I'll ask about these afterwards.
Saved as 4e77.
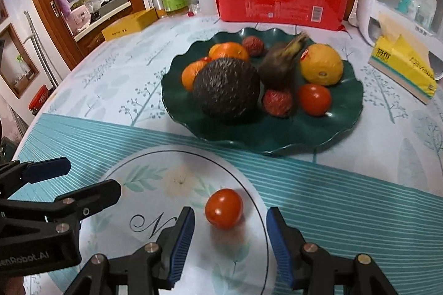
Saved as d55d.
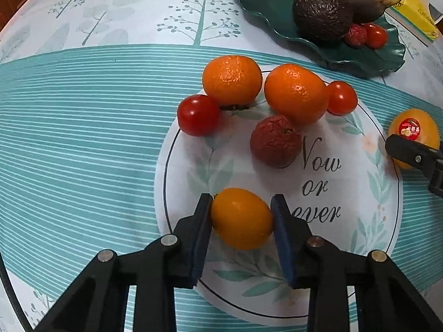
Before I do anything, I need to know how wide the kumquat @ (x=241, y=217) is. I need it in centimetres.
3.4
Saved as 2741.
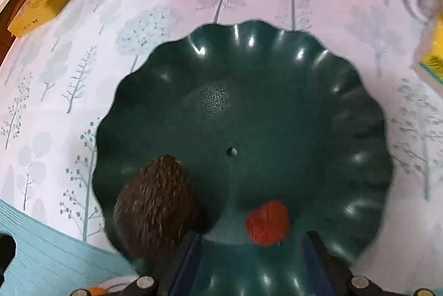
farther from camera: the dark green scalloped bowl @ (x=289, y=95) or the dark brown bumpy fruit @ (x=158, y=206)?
dark green scalloped bowl
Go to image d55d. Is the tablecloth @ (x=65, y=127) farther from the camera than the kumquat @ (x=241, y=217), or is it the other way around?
tablecloth
